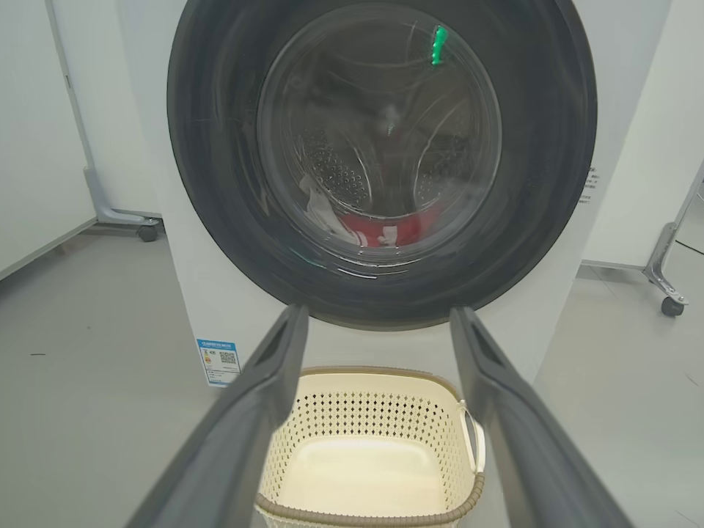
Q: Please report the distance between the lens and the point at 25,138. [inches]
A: 39.0 inches.
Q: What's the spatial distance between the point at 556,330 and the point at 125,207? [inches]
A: 56.1 inches.
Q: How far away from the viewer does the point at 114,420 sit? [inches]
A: 25.3 inches.
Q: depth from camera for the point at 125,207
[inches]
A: 51.2 inches.
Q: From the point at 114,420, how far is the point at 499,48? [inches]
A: 31.7 inches.
